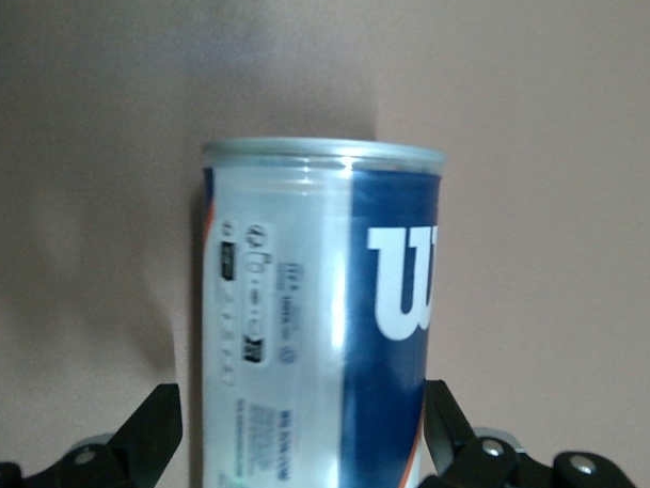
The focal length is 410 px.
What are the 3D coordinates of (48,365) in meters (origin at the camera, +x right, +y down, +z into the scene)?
(-0.100, 0.044, 0.150)

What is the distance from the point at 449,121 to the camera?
0.605 ft

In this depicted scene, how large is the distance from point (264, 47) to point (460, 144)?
9.5cm

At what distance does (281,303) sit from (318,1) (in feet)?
0.407

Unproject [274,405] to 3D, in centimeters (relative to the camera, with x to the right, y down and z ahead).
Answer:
(-1.4, 4.6, 11.9)

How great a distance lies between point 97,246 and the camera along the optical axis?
152mm

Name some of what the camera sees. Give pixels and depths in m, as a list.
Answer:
- can (316, 315): 0.115 m

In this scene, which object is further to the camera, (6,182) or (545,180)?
(545,180)

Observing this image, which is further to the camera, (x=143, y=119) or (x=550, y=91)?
(x=550, y=91)

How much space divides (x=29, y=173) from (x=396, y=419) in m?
0.149

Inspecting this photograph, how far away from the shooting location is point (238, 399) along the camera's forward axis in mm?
123

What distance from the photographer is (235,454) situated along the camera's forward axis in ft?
0.408

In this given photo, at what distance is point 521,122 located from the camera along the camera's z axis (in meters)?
0.193

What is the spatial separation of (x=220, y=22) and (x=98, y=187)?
0.251 feet

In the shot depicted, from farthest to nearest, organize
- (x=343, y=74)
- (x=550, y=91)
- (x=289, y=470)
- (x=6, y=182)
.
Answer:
(x=550, y=91) → (x=343, y=74) → (x=6, y=182) → (x=289, y=470)

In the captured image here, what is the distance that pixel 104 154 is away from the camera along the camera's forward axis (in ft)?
0.490

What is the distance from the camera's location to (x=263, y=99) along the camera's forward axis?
0.532 ft

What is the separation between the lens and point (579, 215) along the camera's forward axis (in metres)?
0.208
